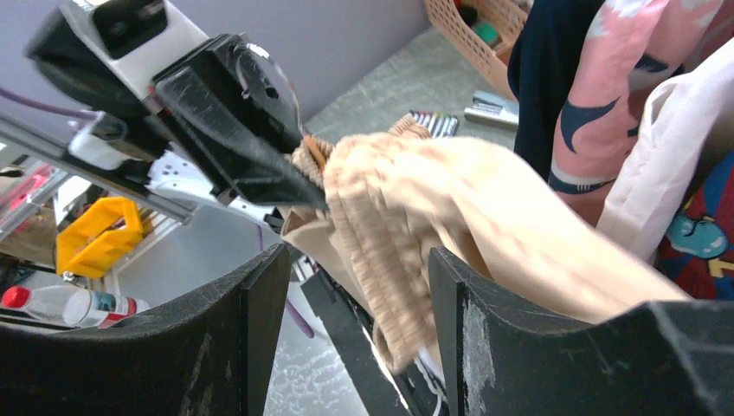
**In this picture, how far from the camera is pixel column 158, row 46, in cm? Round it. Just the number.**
22

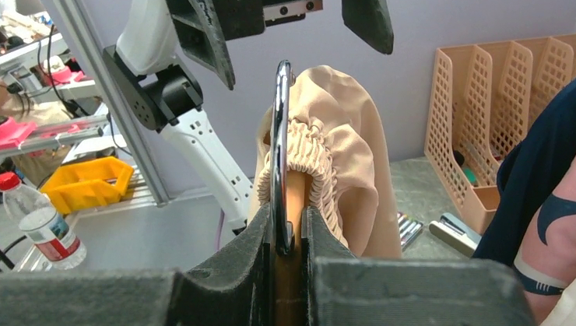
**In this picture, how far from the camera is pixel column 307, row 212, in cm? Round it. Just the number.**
13

